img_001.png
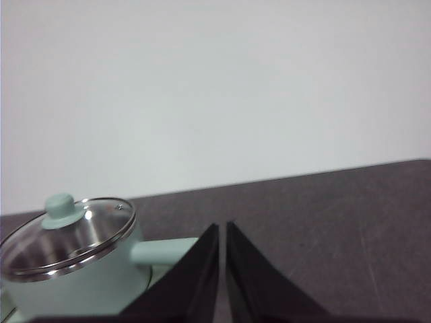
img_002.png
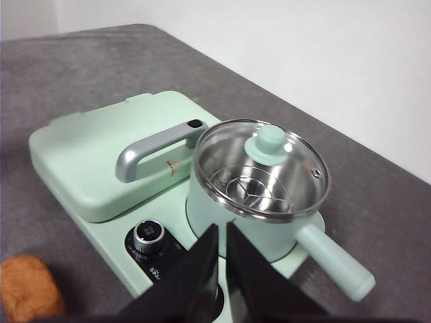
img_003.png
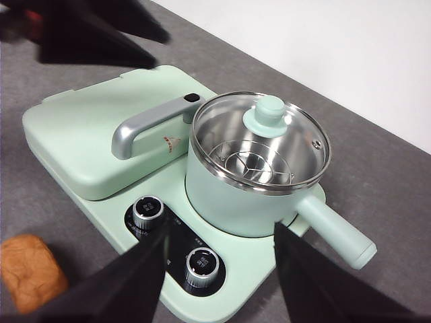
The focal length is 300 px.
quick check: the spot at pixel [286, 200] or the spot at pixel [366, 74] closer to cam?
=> That would be the spot at pixel [286, 200].
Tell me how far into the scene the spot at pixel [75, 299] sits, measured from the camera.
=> 7.2 centimetres.
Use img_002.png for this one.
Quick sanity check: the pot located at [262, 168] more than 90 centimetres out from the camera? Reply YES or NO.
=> NO
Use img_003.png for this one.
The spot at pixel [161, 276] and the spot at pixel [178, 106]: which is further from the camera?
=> the spot at pixel [178, 106]
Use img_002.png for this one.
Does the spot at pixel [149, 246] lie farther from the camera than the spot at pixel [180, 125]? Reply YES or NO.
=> NO
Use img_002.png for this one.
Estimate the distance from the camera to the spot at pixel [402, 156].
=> That's 64.7 centimetres.
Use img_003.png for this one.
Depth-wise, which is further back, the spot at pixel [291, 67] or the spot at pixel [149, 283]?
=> The spot at pixel [291, 67].
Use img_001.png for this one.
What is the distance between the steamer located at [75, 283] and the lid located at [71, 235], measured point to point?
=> Best guess: 5.3 centimetres.
